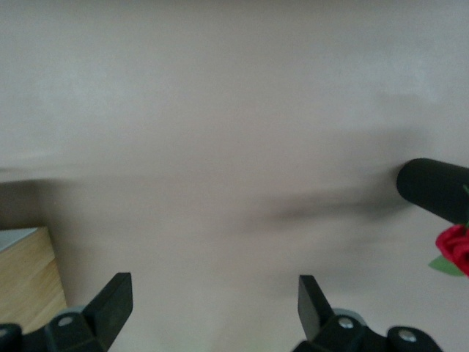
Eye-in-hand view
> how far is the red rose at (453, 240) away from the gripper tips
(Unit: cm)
About 23.5 cm from the red rose at (453, 240).
